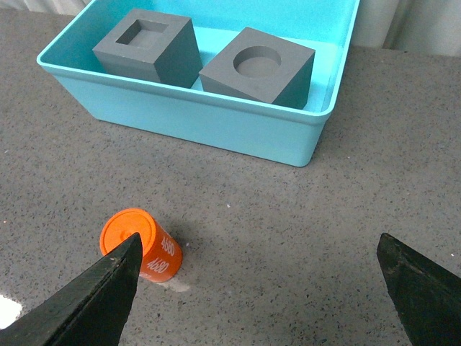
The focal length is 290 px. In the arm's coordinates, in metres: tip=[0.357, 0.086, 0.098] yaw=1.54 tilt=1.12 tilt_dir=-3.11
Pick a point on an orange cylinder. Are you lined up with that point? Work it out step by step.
Orange cylinder: at (162, 254)
Spot straight below the gripper: (265, 317)
Offset right in the image ≈ -0.080 m
Offset up in the image ≈ 0.040 m
Image right, in the arm's axes = (cos(yaw), sin(yaw)) = (cos(1.54), sin(1.54)) = (0.031, 1.000)
Image up, in the arm's axes = (-sin(yaw), cos(yaw)) = (-1.000, 0.031)
Move = offset right * image right + offset up * image up = -0.080 * (0.031, 1.000) + 0.040 * (-1.000, 0.031) = (-0.042, -0.079) m
New position = tip + move = (0.357, 0.086) + (-0.042, -0.079) = (0.315, 0.007) m
Length of the move = sqrt((-0.042)^2 + (-0.079)^2) = 0.089 m
Lined up (within 0.02 m)? 0.089 >= 0.02, so no
